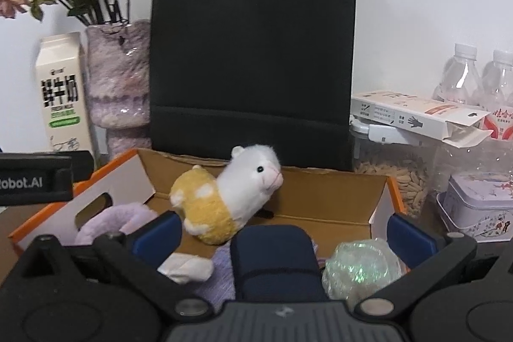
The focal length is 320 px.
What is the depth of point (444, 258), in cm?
7.3
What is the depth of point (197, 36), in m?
0.348
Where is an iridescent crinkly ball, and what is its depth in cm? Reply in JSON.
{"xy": [359, 269], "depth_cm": 20.4}
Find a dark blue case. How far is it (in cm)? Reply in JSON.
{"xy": [276, 263], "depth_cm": 23.9}
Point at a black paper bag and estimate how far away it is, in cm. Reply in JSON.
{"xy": [253, 55], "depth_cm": 34.0}
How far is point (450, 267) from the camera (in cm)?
6.8
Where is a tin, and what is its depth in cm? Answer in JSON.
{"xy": [485, 207], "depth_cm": 30.9}
